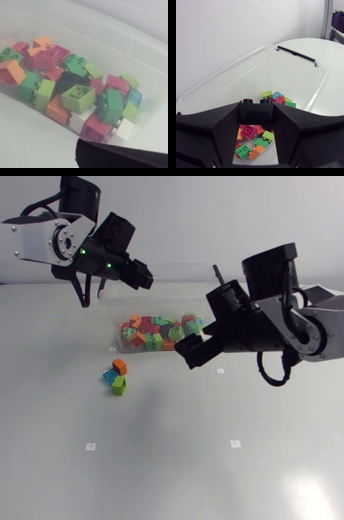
The photo places the surface at (80, 74) at a depth of 0.229 m.
Looking through the camera, the surface at (73, 140) is about 0.299 m away.
The estimated distance from the surface at (147, 45) to the surface at (73, 140) is 0.181 m.
From the look of it, the surface at (147, 45) is 0.164 m from the camera.
Of the surface at (129, 88) and the surface at (52, 102), the camera is closer to the surface at (129, 88).
In the real scene, the surface at (80, 74) and the surface at (129, 88) are separated by 0.051 m, point to point.
The segment joining the surface at (52, 102) and the surface at (148, 30) has a length of 0.179 m.
The photo places the surface at (148, 30) at a depth of 0.326 m.
